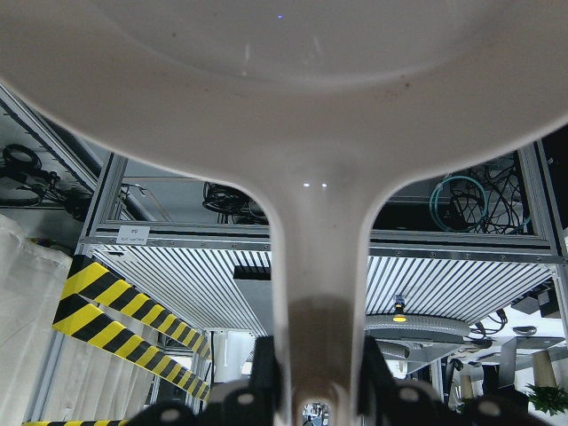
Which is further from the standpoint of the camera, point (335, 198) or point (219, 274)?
point (219, 274)

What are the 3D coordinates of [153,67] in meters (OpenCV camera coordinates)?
(-0.052, -0.058, 0.162)

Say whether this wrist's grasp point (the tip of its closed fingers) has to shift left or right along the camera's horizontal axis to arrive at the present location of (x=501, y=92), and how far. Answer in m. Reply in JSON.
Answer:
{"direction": "right", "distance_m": 0.067}

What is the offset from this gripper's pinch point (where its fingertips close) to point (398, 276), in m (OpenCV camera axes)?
(0.281, 0.103, 0.909)

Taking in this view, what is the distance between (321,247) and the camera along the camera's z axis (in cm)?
14.2

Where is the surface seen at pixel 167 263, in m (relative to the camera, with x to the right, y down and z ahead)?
(-0.319, 0.132, 1.114)

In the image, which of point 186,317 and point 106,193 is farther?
point 186,317

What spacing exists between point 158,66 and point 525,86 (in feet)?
0.45

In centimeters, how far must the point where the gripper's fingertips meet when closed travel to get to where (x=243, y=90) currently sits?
11.6

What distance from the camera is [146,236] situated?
1.02 metres

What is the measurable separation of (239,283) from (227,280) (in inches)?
4.56

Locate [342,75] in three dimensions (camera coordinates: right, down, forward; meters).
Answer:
(0.025, -0.061, 0.180)

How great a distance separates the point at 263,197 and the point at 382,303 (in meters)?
1.24

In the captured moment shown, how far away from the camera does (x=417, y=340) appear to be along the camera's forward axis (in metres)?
1.50

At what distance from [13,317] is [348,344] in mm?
1826

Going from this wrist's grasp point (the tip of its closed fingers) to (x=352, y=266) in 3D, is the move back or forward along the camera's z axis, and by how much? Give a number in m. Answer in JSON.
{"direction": "back", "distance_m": 0.020}

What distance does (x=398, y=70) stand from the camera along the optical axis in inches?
7.00

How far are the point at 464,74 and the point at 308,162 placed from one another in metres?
0.07

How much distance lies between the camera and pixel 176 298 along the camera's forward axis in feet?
4.83

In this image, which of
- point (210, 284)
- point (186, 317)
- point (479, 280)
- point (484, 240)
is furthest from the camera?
point (186, 317)

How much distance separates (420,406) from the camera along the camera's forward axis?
0.355ft

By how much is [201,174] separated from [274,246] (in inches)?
1.39

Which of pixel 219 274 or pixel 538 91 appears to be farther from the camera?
pixel 219 274

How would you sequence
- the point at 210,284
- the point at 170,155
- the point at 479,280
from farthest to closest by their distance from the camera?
1. the point at 210,284
2. the point at 479,280
3. the point at 170,155

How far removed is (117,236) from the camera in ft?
3.37

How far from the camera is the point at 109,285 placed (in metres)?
1.15

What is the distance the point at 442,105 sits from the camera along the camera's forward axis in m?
0.16
